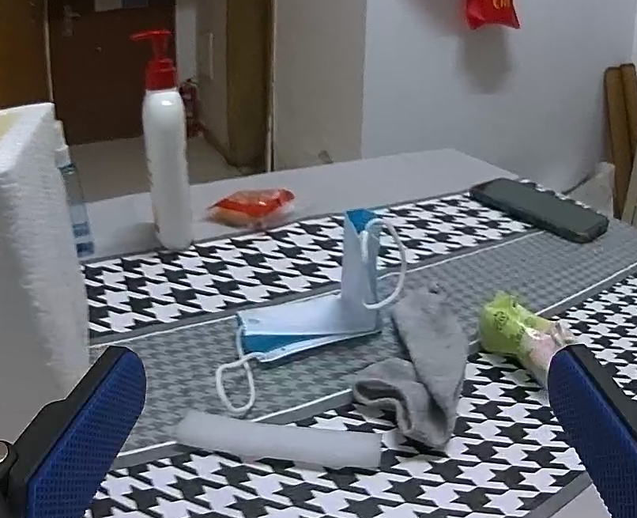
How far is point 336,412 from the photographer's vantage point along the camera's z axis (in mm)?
275

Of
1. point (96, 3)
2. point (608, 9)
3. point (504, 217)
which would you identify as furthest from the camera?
point (96, 3)

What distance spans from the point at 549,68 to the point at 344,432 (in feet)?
6.48

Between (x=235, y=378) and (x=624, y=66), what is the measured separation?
2483mm

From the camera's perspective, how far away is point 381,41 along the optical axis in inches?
55.27

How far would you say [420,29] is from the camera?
1.44 metres

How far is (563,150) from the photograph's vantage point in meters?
2.00

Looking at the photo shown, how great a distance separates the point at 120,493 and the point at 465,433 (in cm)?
18.9

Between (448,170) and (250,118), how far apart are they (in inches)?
95.96

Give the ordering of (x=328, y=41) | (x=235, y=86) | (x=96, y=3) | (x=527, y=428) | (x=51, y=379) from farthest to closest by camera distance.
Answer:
1. (x=96, y=3)
2. (x=235, y=86)
3. (x=328, y=41)
4. (x=527, y=428)
5. (x=51, y=379)

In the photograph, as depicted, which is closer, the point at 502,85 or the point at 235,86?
the point at 502,85

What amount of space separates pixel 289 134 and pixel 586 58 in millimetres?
1417

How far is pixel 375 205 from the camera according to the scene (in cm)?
54.6

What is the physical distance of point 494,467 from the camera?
0.761ft

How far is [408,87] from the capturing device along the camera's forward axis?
151.7cm

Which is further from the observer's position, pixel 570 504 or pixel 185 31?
pixel 185 31

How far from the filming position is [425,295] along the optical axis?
1.122 ft

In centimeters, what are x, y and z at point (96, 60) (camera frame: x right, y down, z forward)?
(-176.7, -149.7, 329.1)

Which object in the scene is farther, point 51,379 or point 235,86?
point 235,86

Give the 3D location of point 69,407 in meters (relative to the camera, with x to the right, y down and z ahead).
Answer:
(-0.050, 0.031, 0.086)

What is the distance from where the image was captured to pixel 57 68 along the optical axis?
10.438ft

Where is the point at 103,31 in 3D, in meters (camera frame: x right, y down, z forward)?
(-1.698, -1.710, 3.212)

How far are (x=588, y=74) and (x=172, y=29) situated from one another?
304.6 centimetres
